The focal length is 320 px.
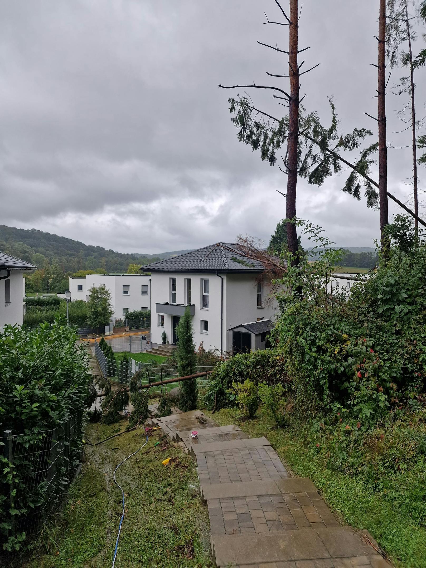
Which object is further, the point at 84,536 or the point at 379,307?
the point at 379,307

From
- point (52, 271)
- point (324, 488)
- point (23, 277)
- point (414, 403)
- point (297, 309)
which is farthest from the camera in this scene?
point (52, 271)

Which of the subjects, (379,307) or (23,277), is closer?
(379,307)

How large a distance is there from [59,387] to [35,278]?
6872cm

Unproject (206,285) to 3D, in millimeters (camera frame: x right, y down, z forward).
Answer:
(-392, 100, 20469)

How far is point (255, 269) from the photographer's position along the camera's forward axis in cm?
1991

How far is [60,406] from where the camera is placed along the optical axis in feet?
12.9

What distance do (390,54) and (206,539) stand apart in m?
13.1

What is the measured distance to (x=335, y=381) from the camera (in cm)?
554

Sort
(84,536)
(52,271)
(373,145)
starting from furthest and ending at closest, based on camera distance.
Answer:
(52,271)
(373,145)
(84,536)

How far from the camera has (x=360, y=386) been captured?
4.94 m

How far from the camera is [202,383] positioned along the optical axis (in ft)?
34.2

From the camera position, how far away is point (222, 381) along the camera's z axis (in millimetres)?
8648

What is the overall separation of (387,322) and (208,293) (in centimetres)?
1474

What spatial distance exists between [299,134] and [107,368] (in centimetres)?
1265

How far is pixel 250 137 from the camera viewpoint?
977 cm

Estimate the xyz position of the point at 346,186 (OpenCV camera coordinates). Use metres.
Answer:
(4.52, -3.32, 10.96)

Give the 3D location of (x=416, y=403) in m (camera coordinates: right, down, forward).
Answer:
(3.08, 1.81, 4.90)

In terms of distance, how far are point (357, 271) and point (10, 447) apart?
7.64m

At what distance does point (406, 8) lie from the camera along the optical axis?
10539 millimetres

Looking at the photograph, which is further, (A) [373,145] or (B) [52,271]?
(B) [52,271]

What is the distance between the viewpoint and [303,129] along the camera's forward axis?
986cm

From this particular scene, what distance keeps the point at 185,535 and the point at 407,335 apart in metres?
4.54
